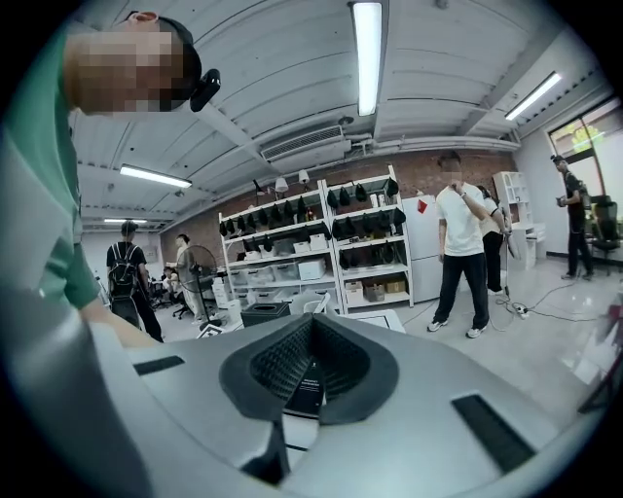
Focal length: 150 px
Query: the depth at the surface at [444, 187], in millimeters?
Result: 2169 millimeters
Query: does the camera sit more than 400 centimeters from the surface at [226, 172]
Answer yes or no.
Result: no
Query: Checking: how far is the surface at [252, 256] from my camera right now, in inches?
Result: 96.1 inches
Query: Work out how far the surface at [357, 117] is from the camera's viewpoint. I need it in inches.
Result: 70.9 inches
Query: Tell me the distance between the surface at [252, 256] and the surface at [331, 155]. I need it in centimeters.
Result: 225.6 centimeters
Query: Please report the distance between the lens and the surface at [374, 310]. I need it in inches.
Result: 79.5 inches
